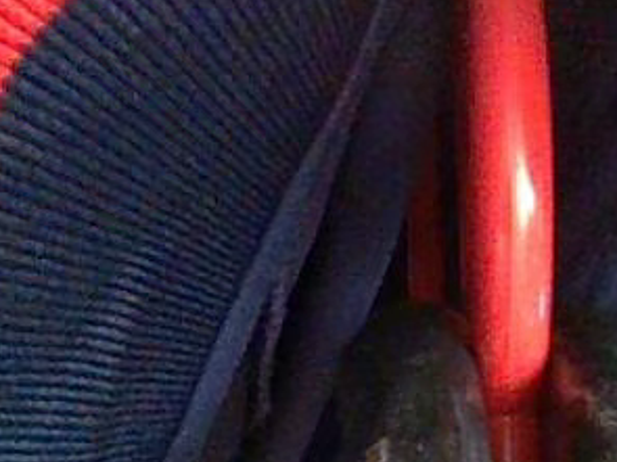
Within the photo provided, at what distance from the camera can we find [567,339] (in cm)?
7.6

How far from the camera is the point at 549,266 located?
0.261 ft

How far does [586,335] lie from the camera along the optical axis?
0.075 meters

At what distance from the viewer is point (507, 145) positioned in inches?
3.04

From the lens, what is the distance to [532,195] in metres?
0.078

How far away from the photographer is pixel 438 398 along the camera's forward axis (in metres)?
0.069

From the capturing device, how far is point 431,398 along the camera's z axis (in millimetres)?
68

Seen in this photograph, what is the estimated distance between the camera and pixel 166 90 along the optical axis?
0.076 meters

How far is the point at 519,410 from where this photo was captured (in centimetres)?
7.7
